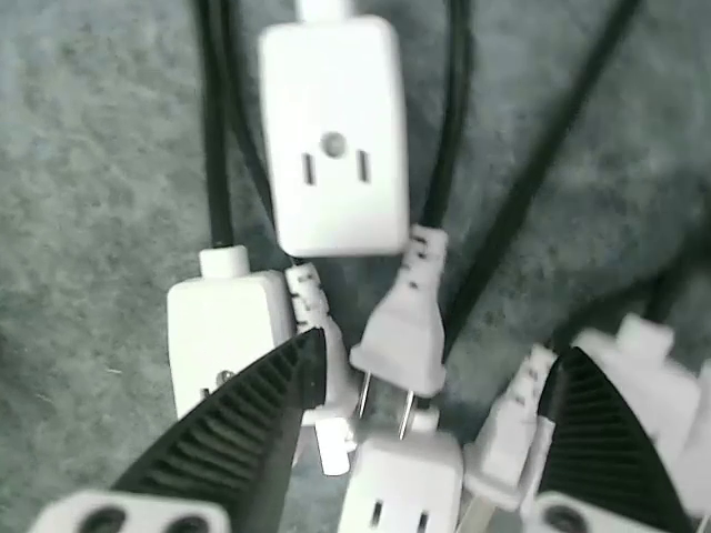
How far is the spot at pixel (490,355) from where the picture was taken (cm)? 13.8 cm.
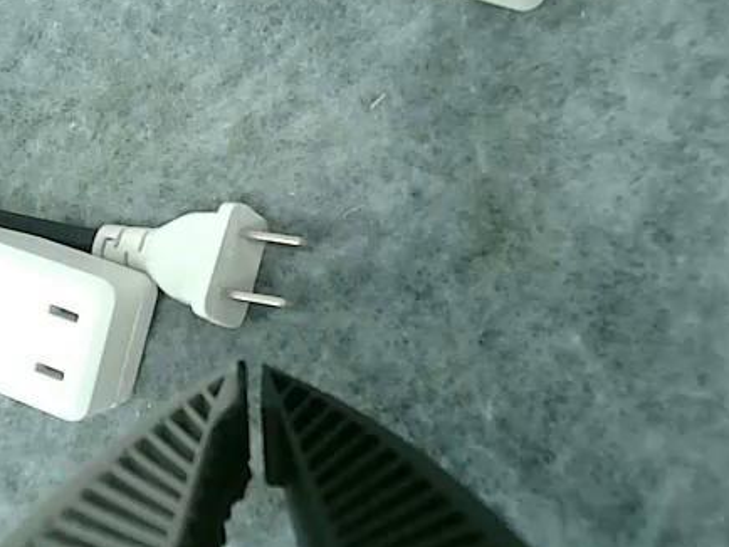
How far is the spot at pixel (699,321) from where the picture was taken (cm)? 13.7 cm.
